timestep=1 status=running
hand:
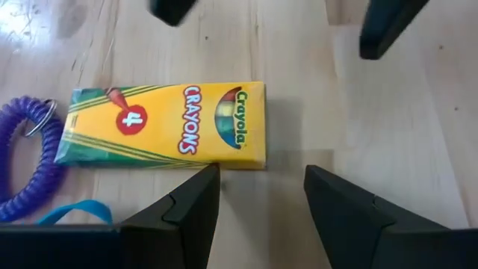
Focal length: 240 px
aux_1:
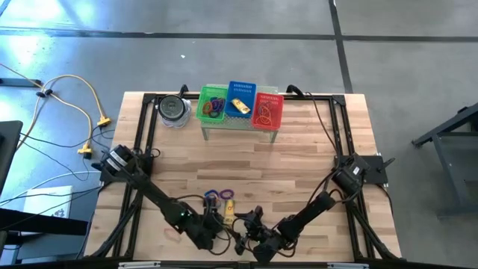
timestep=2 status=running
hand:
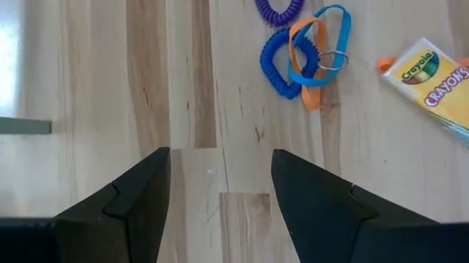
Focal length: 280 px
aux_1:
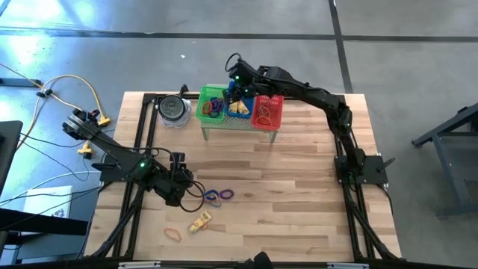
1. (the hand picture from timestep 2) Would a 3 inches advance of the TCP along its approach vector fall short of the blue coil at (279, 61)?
yes
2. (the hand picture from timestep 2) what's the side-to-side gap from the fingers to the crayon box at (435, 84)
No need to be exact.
right 6 inches
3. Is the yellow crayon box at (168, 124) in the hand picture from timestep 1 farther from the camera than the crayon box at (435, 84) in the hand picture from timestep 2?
no
